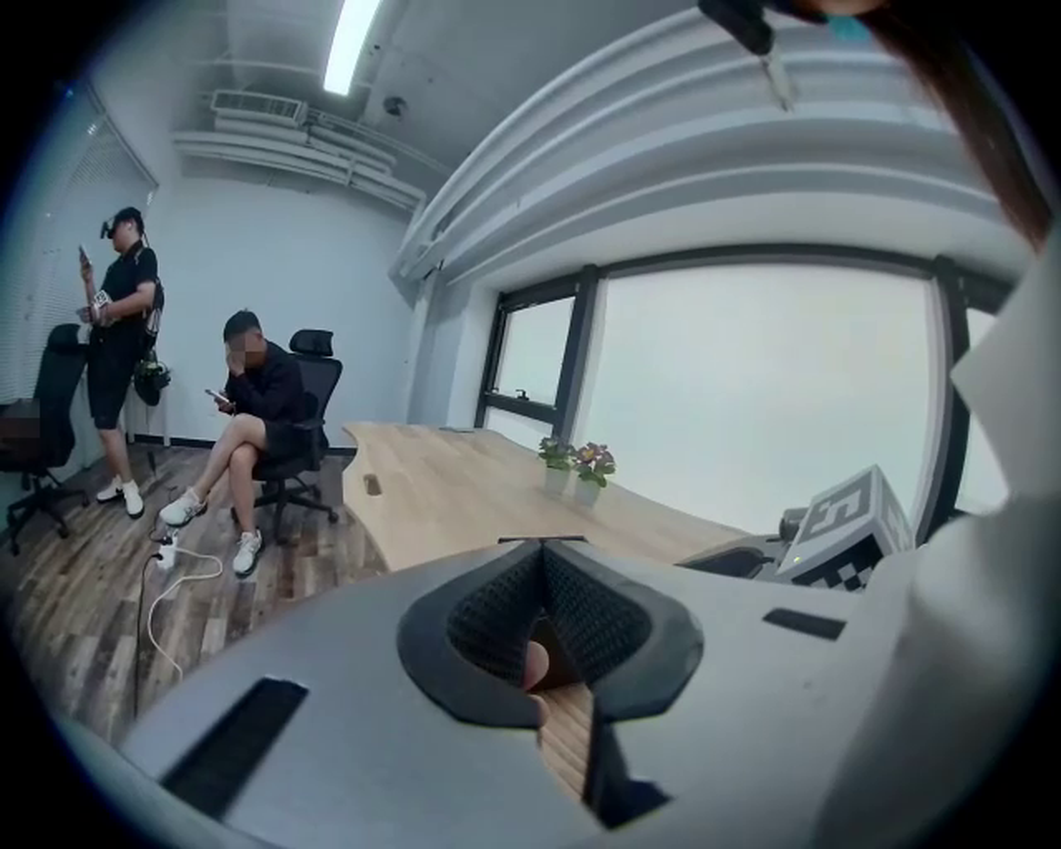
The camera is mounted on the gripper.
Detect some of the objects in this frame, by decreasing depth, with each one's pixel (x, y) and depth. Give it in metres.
1. potted flower plant: [557, 455], 0.624 m
2. potted flower plant: [594, 461], 0.583 m

